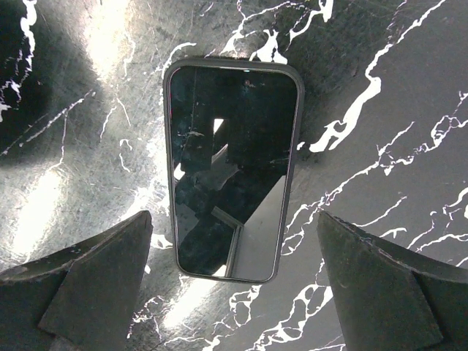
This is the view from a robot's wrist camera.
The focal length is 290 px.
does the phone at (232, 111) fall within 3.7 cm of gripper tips no
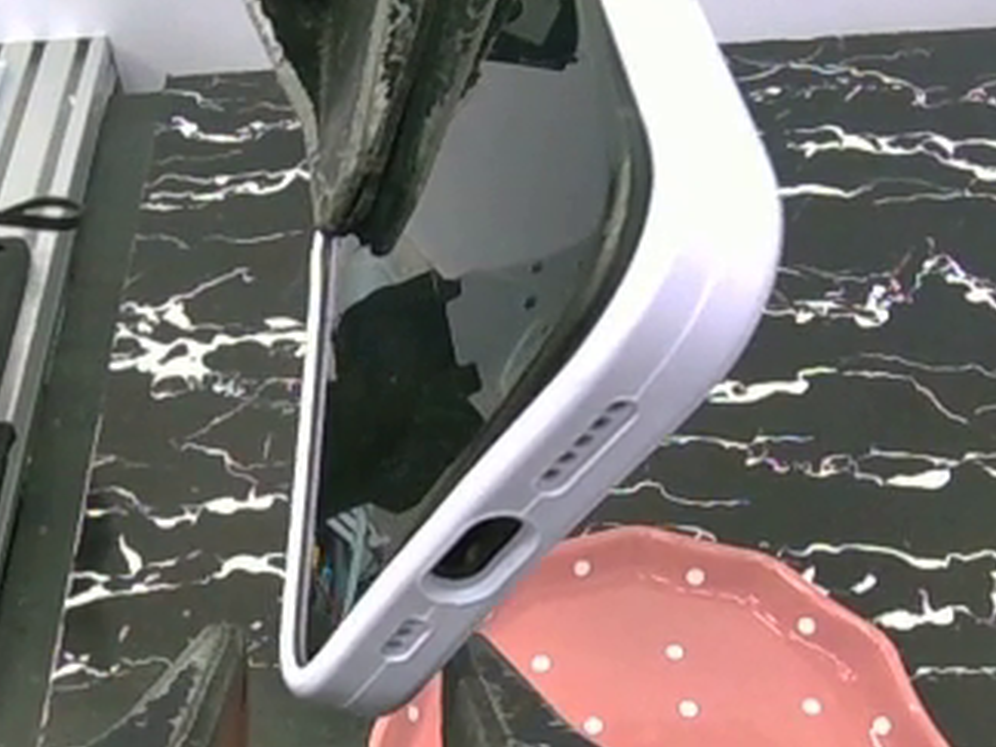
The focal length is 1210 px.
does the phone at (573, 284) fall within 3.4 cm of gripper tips no
